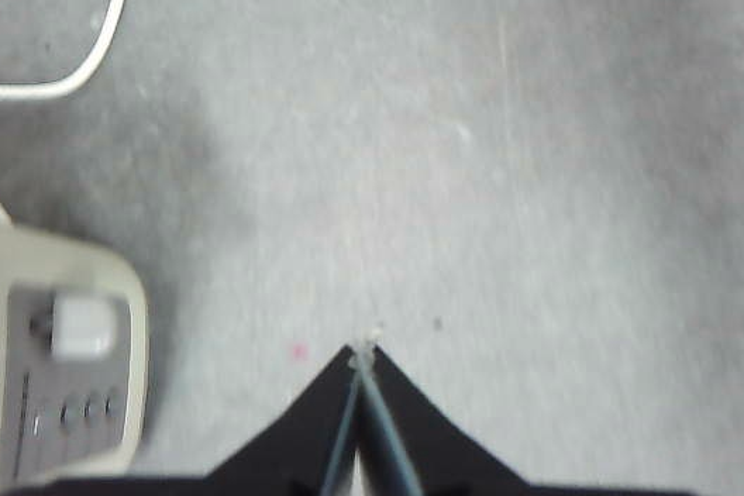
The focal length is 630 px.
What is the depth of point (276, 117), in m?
0.422
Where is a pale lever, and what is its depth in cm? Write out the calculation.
Position in the image: (83, 326)
Opposite edges: (51, 326), (117, 326)
Size in pixels = 117 - 51 = 66 px
Physical size: about 2.7 cm
Depth = focal length * physical size / size in pixels = 630 * 2.7 / 66 = 25.8 cm
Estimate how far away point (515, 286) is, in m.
0.396
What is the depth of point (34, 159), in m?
0.429
